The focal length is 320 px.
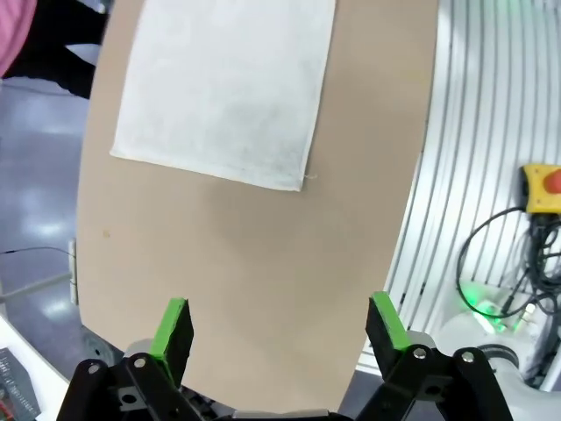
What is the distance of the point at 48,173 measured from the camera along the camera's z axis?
1.851 metres

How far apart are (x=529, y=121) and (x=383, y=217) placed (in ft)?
1.161

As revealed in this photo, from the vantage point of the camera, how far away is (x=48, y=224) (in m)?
1.923

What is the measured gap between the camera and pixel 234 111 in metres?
0.442

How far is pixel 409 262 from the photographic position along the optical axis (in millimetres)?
528

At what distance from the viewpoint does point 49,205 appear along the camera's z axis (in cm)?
189.0

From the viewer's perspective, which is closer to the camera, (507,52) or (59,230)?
(507,52)

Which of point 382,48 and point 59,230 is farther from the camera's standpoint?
point 59,230

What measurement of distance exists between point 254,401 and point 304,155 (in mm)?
428

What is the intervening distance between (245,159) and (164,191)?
0.155 m

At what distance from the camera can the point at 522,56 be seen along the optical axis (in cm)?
40.6

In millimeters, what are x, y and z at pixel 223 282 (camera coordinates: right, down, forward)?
(-88, 103, 487)

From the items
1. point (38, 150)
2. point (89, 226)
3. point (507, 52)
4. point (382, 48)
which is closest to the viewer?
point (382, 48)

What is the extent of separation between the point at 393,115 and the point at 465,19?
304 millimetres

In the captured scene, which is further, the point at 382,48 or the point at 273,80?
the point at 273,80

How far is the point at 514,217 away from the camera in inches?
18.02

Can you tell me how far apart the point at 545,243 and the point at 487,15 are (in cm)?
43.1

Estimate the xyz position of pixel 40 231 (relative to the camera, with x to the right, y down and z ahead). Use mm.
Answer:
(-1840, 110, 1973)

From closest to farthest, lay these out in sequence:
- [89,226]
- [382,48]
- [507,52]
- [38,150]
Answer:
[382,48] < [507,52] < [89,226] < [38,150]

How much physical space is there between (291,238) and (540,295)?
448 millimetres

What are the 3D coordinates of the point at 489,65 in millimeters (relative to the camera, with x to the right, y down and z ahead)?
(373, -269, 433)

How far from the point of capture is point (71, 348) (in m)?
2.090

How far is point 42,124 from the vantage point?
182.7cm
